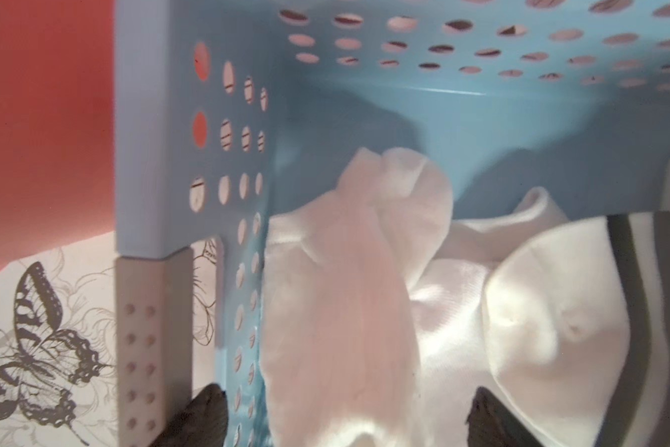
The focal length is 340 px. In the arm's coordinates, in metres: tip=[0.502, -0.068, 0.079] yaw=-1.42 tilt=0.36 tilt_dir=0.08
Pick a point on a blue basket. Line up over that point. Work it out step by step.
Blue basket: pixel (145, 103)
Where the gripper would land: (348, 405)
Error right in the picture ≈ -0.039 m
Error up in the picture ≈ 0.074 m
Picture right, in the arm's axes = (cos(yaw), sin(yaw)) = (cos(-1.42), sin(-1.42)) = (0.150, -0.989)
Picture up, in the arm's axes = (-sin(yaw), cos(yaw)) = (0.989, 0.150)
Move = error right · picture right + error up · picture up = -0.039 · (0.150, -0.989) + 0.074 · (0.989, 0.150) = (0.067, 0.050) m
Goal = tip + move = (0.502, -0.068) + (0.067, 0.050) = (0.569, -0.018) m
Length of the move = √(0.067² + 0.050²) = 0.084 m
Lined up before the move (within 0.02 m)? 0.084 ≥ 0.02, so no
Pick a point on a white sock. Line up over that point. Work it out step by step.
White sock: pixel (341, 285)
Where the gripper would land: (348, 405)
Error right in the picture ≈ -0.002 m
Error up in the picture ≈ 0.028 m
Picture right, in the arm's axes = (cos(yaw), sin(yaw)) = (cos(-1.42), sin(-1.42)) = (0.150, -0.989)
Picture up, in the arm's axes = (-sin(yaw), cos(yaw)) = (0.989, 0.150)
Move = error right · picture right + error up · picture up = -0.002 · (0.150, -0.989) + 0.028 · (0.989, 0.150) = (0.027, 0.006) m
Goal = tip + move = (0.502, -0.068) + (0.027, 0.006) = (0.529, -0.062) m
Length of the move = √(0.027² + 0.006²) = 0.028 m
Lined up before the move (within 0.02 m)? 0.028 ≥ 0.02, so no
